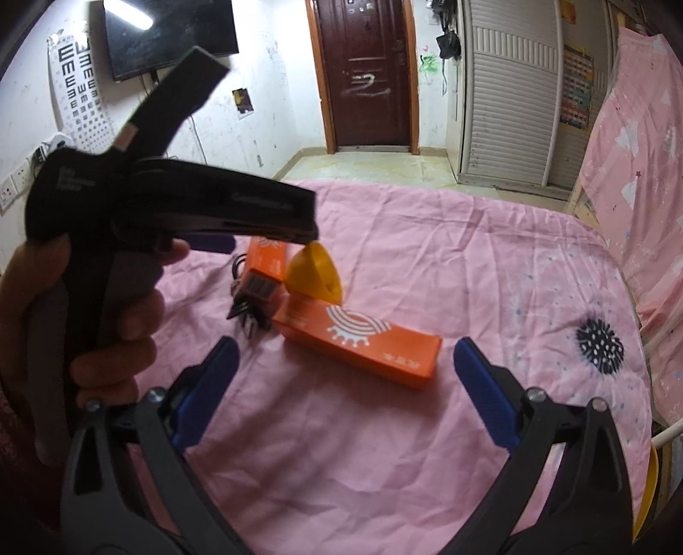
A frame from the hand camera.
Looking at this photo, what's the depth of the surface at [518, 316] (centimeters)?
14.8 centimeters
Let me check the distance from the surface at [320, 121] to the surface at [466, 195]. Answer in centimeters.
246.1 centimeters
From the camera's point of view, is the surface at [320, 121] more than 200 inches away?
No
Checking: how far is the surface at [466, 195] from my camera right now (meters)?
0.238 meters
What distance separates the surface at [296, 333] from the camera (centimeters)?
14.3 centimeters
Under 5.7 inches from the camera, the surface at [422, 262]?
No
